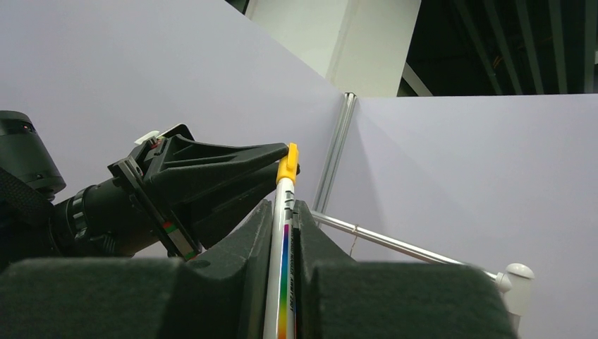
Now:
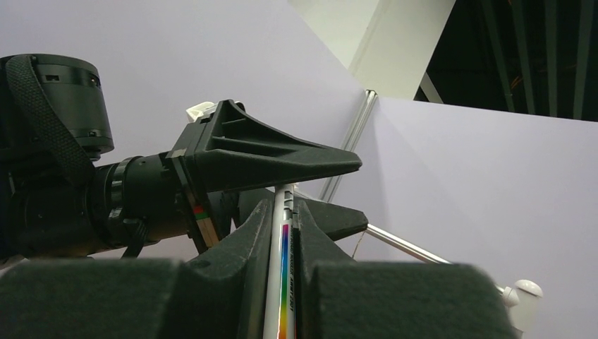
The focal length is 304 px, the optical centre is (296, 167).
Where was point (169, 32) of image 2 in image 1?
[137, 68]
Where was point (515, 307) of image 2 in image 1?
[509, 292]
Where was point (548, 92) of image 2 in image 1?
[531, 67]
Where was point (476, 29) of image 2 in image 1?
[449, 15]
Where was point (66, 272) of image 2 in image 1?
on the gripper
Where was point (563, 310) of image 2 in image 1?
[565, 287]
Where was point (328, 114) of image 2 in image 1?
[310, 123]
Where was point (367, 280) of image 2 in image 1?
on the gripper
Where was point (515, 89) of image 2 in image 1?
[497, 68]
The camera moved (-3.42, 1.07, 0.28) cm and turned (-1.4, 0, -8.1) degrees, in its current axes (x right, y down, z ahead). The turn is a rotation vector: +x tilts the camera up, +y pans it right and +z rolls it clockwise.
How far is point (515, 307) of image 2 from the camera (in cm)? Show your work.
Match in image 1: (509, 292)
Lens distortion: small
With the camera's turn undone = (509, 292) rotated by (1.4, 0, 8.1) degrees = (488, 312)
Disparity in x = 488 - 515 = -27 px
Pixels from centre = 488 - 296 = 192 px
Depth = (focal length × move right - pixels from centre × move ahead) / disparity = (304 × (-3.42) - 192 × 0.28) / (-27) = (-1039.68 - 53.76) / (-27) = -1093.44 / (-27) = 40.5 cm
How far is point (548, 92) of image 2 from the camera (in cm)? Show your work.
Match in image 1: (531, 67)
Lens distortion: small
With the camera's turn undone = (531, 67) rotated by (1.4, 0, 8.1) degrees = (545, 93)
Disparity in x = 545 - 548 = -3 px, too small to triangulate
Depth by eye ≈ 257.2 cm
